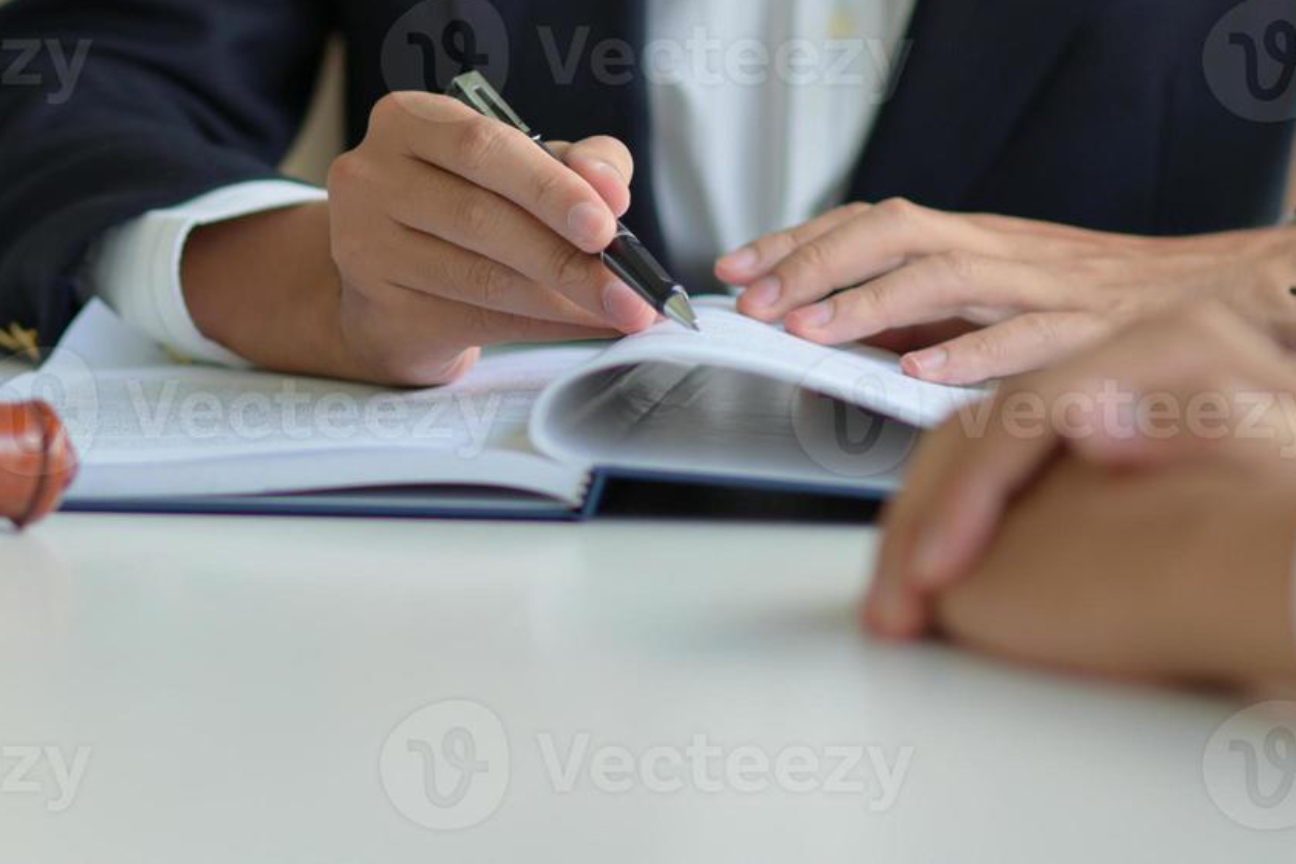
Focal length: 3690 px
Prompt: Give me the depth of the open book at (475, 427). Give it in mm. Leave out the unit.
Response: 1175

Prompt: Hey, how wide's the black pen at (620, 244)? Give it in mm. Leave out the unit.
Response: 12

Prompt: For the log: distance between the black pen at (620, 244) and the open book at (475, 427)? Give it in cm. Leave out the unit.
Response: 8.3

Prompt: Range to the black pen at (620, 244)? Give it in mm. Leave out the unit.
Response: 1209

